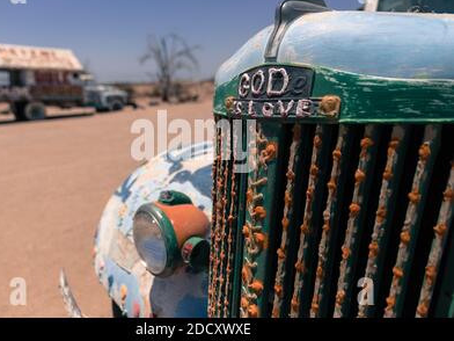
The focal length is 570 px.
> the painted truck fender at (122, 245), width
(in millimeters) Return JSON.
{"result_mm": 386}
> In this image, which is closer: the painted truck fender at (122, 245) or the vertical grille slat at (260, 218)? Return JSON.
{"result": "vertical grille slat"}
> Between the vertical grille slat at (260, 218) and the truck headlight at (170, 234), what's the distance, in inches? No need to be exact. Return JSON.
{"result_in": 14}
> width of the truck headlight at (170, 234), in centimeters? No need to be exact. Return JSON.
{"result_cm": 21}
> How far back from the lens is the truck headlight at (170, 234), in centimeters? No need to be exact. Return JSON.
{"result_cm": 158}
